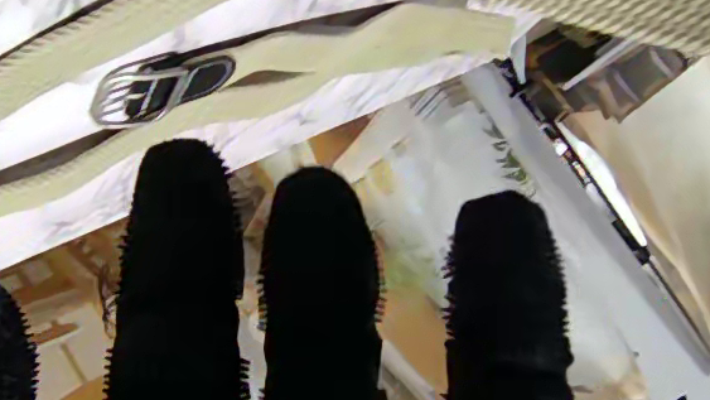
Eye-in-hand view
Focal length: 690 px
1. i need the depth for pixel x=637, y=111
roughly 2443 millimeters
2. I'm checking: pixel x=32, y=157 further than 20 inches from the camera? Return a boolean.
false
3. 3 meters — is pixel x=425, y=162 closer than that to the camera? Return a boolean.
true
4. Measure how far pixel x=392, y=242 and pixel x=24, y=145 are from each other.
roughly 825 millimeters
